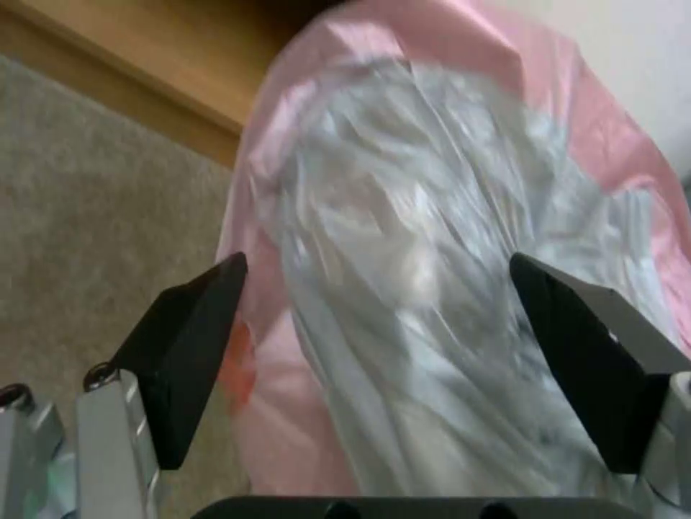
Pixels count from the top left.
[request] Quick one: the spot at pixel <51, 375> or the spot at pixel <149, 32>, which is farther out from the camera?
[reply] spot at pixel <149, 32>
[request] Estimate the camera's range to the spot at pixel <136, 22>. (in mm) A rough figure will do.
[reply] 363
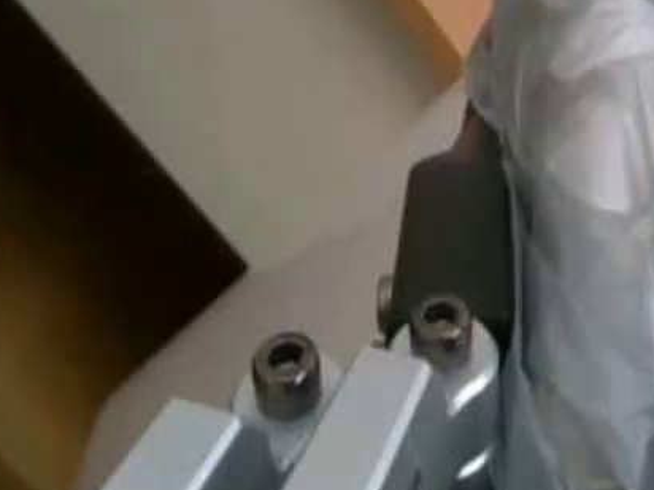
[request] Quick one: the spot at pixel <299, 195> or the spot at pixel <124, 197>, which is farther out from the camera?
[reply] spot at pixel <124, 197>
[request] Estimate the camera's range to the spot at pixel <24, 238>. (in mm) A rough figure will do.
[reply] 649
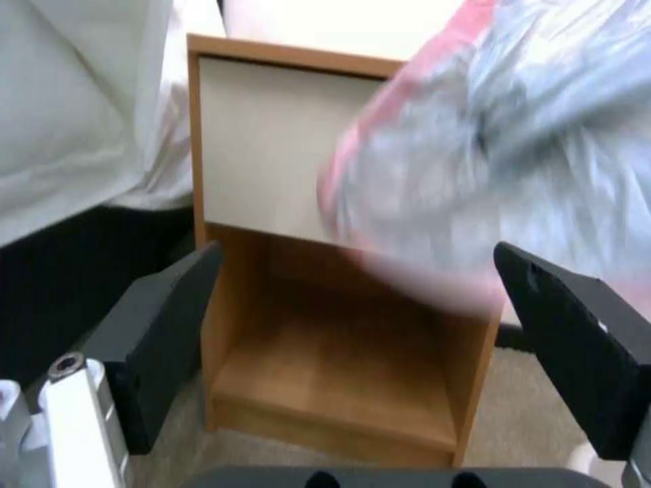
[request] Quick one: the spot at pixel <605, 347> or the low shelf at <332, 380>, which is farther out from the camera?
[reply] low shelf at <332, 380>
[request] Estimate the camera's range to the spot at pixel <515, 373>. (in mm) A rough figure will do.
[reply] 711
